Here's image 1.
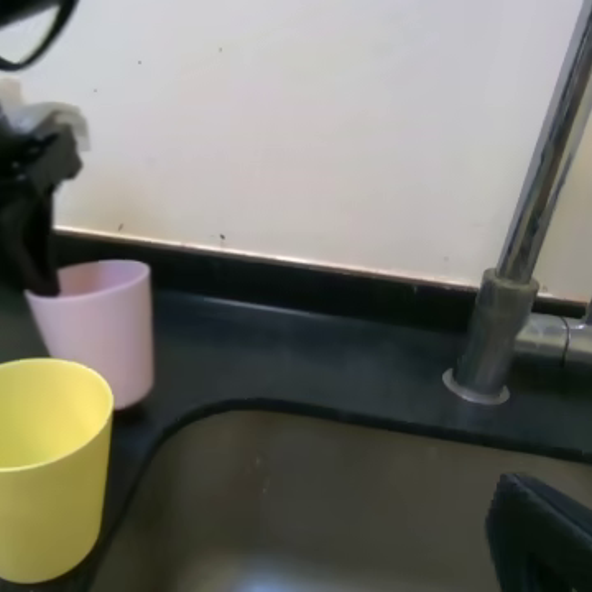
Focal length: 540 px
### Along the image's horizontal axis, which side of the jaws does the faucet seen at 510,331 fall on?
right

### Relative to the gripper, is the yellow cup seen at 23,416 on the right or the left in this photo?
left

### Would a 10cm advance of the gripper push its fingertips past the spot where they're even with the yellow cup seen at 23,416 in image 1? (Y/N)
N

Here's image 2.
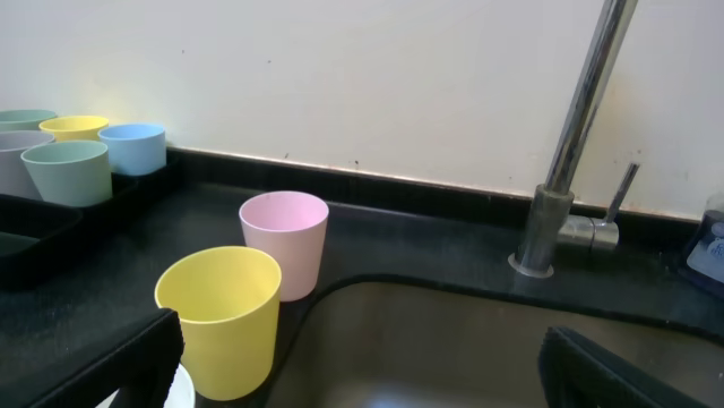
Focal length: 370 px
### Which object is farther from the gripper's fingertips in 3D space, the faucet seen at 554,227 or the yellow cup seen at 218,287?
faucet

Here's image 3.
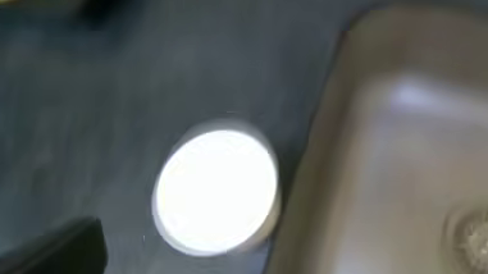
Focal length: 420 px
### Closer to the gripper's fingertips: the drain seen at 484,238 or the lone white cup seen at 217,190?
lone white cup

